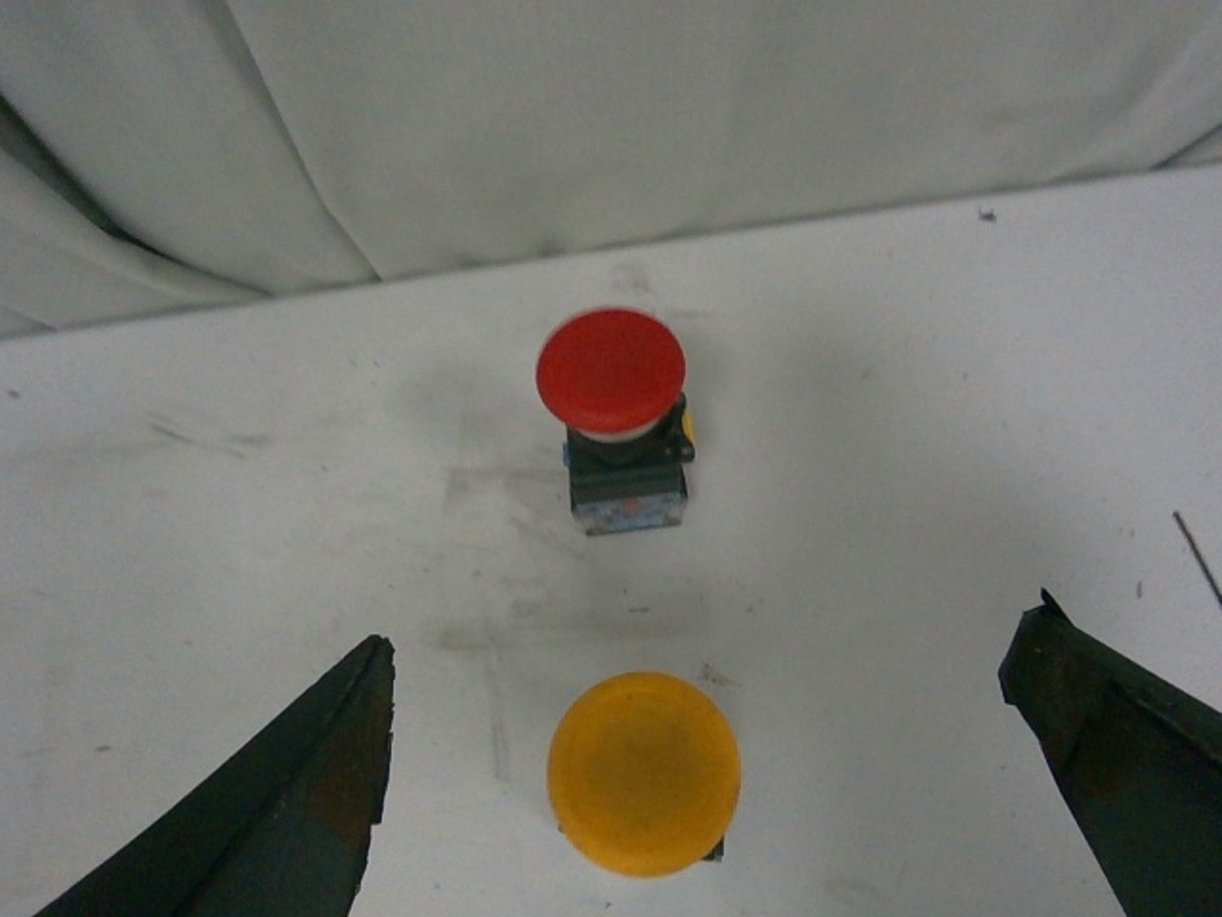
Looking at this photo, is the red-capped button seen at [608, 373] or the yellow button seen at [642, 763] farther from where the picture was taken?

the red-capped button

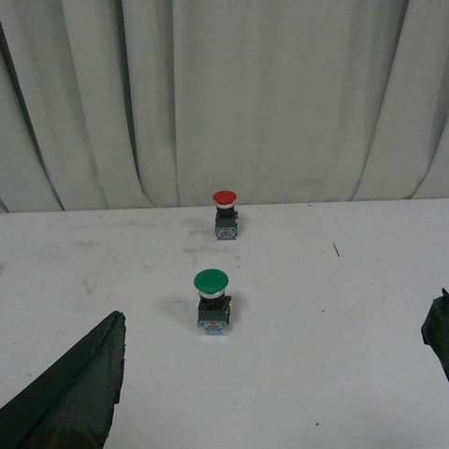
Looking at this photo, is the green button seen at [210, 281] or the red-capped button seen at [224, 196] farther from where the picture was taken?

the red-capped button

